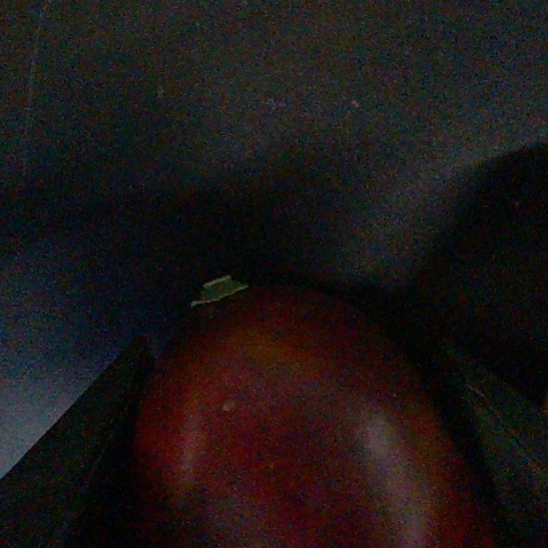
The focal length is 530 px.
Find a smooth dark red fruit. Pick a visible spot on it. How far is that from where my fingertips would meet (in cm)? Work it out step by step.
Where the fingertips would meet: at (280, 353), depth: about 10.0 cm
Smooth dark red fruit: at (289, 431), depth: about 6.9 cm
Ahead = object depth - fingertip depth = 6.9 - 10.0 = -3.1 cm
Right of the fingertips: about -0.1 cm
Down from the fingertips: about 0.3 cm
Distance = sqrt(ahead^2 + right^2 + down^2) = sqrt((-3.1)^2 + (-0.1)^2 + 0.3^2) = 3.1 cm
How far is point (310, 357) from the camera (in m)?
0.076
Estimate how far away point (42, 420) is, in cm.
7.6
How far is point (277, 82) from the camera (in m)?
0.109
